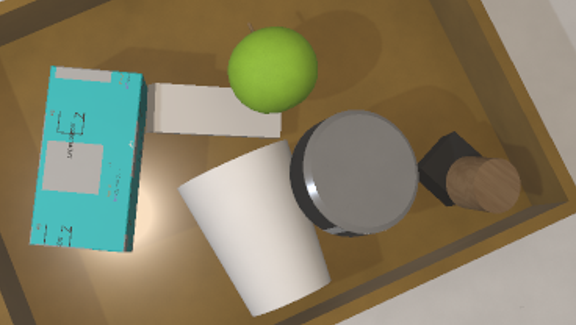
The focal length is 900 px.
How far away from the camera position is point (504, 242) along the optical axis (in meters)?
0.64

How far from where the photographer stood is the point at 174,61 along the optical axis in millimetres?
702

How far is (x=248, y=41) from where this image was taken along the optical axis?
62.9 cm

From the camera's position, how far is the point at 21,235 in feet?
2.23

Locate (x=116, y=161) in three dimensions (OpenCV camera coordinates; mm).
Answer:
(-118, 0, 617)

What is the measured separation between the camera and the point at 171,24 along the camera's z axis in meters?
0.70

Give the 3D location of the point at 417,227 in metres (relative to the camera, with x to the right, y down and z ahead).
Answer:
(0.098, 0.049, 0.707)

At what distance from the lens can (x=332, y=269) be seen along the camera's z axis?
69.8cm

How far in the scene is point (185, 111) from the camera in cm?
65.2

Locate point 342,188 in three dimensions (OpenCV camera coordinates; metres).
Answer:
(0.035, 0.017, 0.608)

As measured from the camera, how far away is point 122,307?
68.1 centimetres

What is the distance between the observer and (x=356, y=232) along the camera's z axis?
610mm
